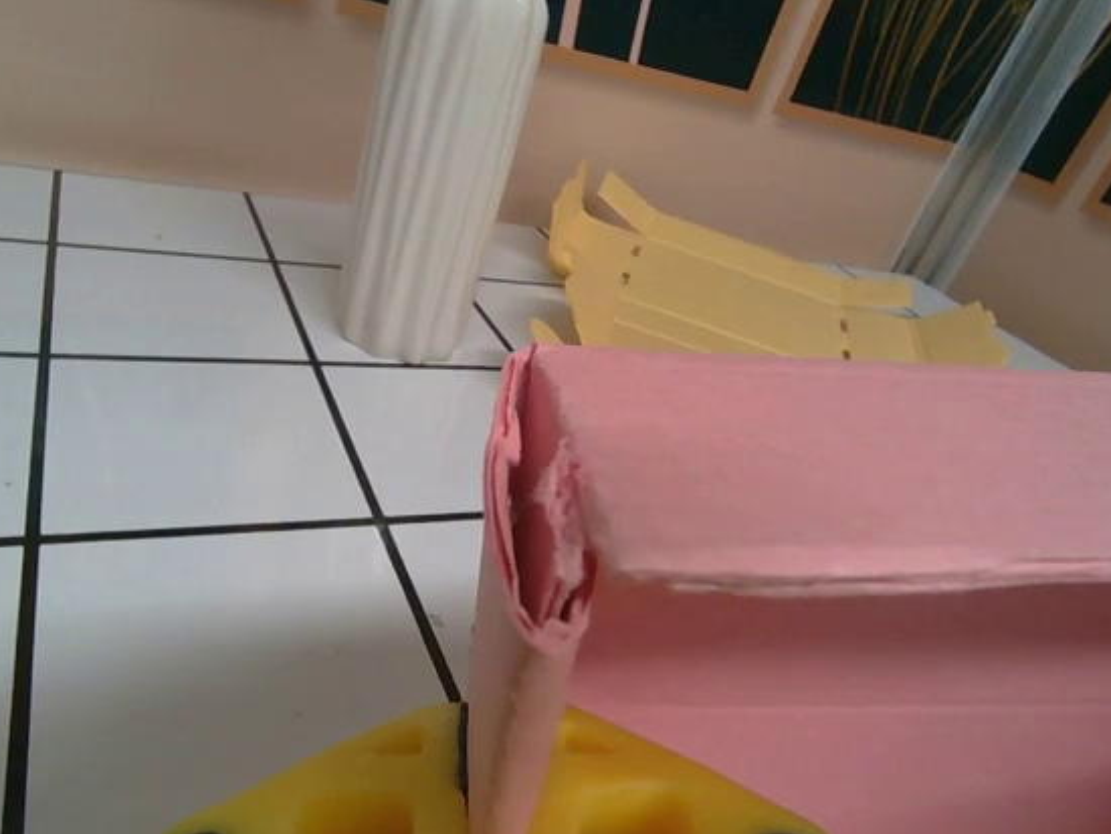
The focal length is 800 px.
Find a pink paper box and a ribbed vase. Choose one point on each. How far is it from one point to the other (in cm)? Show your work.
Pink paper box: pixel (837, 580), depth ≈ 5.4 cm
Ribbed vase: pixel (465, 25), depth ≈ 27.4 cm
Difference in the image plane ≈ 15.9 cm
Depth difference = 27.4 - 5.4 = 22.0 cm
Straight-line distance = √(difference in the image plane² + depth difference²) = √(15.9² + 22.0²) = 27.1 cm
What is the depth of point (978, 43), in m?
0.657
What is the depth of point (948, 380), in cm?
8.3
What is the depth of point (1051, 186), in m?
0.677
